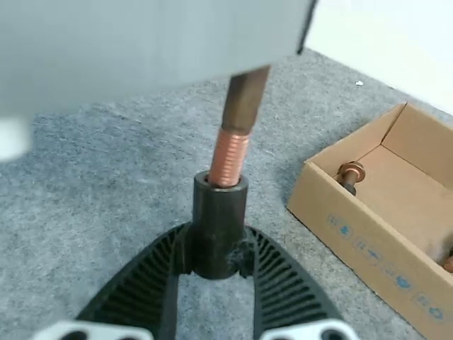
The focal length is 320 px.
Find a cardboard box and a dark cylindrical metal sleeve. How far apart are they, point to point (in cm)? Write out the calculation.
Cardboard box: at (391, 231), depth: about 18.5 cm
Dark cylindrical metal sleeve: at (216, 231), depth: about 10.5 cm
Gap across the image: about 9.8 cm
Depth gap = 18.5 - 10.5 = 8.0 cm
Distance = sqrt(gap across the image^2 + depth gap^2) = sqrt(9.8^2 + 8.0^2) = 12.7 cm
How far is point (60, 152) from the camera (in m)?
0.263
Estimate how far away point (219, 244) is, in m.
0.107
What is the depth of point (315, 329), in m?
0.074
